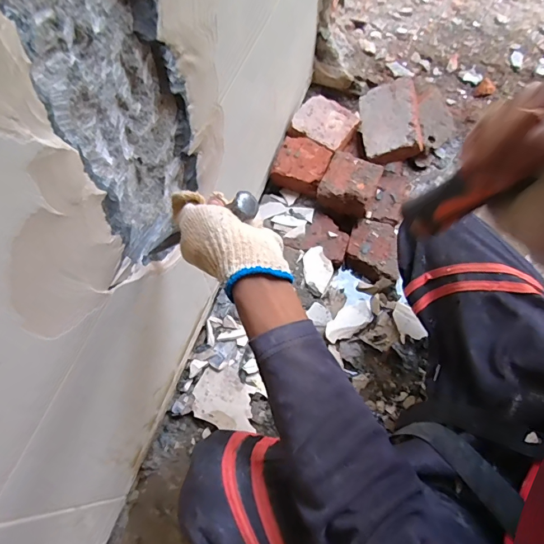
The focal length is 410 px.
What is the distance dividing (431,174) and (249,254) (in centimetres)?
71.0

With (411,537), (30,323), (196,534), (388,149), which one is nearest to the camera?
(411,537)

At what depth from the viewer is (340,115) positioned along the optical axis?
0.828m

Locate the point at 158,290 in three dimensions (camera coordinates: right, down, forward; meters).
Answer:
(-0.138, 0.022, 0.492)

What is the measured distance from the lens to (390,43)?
980 mm

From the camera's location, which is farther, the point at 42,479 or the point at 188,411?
the point at 188,411

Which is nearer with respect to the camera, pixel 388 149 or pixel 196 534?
pixel 196 534

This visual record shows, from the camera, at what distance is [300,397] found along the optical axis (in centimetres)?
30.3

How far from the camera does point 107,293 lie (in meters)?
0.380

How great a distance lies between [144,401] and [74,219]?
32.7 centimetres

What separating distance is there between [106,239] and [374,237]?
55.5 centimetres

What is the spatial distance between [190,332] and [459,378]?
0.389m

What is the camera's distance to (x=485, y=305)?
0.494 metres

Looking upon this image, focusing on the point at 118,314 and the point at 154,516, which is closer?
the point at 118,314

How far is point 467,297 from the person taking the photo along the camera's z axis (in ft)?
1.659

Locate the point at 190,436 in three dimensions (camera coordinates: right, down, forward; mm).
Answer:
(-137, 275, 678)

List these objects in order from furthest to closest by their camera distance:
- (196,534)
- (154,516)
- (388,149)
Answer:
(388,149)
(154,516)
(196,534)

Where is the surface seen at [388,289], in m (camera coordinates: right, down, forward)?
(0.220, 0.033, 0.765)

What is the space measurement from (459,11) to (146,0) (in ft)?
3.482

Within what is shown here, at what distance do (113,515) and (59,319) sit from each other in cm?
37.7

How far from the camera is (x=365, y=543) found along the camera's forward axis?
26.0 cm

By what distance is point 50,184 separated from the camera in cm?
27.4

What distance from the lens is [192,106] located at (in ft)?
1.437
